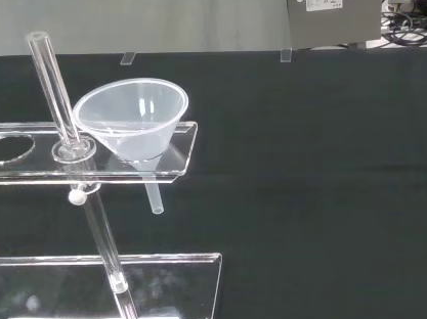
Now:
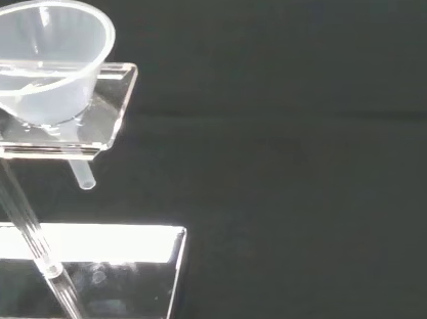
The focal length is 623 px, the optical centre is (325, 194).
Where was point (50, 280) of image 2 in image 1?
[117, 295]
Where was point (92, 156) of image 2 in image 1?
[171, 181]
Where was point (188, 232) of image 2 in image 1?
[223, 257]
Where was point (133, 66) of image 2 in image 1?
[194, 123]
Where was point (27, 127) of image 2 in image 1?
[123, 162]
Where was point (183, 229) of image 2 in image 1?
[220, 255]
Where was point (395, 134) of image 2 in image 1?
[382, 182]
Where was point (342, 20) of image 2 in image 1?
[336, 100]
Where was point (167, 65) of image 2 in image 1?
[198, 138]
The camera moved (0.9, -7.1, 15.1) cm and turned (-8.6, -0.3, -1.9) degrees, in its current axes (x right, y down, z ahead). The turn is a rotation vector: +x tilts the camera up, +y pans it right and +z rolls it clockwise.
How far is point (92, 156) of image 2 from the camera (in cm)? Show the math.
In image 1: (171, 181)
Lens distortion: small
Corrected for the turn = (171, 181) rotated by (8.6, 0.3, 1.9) degrees = (174, 81)
Parallax in x = 174 - 92 = 82 px
Pixels from centre = 174 - 325 = -151 px
Depth = (focal length * move right - pixels from centre * move ahead) / parallax = (623 * 0.9 - (-151) * 15.1) / 82 = (560.7 - (-2280.1)) / 82 = 2840.8 / 82 = 34.6 cm
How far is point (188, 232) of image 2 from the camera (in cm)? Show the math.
In image 1: (223, 257)
Lens distortion: small
Corrected for the turn = (223, 257) rotated by (8.6, 0.3, 1.9) degrees = (226, 160)
Parallax in y = 160 - 232 = -72 px
Pixels from centre = 160 - 194 = -34 px
Depth = (focal length * move down - pixels from centre * move ahead) / parallax = (623 * (-7.1) - (-34) * 15.1) / (-72) = (-4423.3 - (-513.4)) / (-72) = -3909.9 / (-72) = 54.3 cm
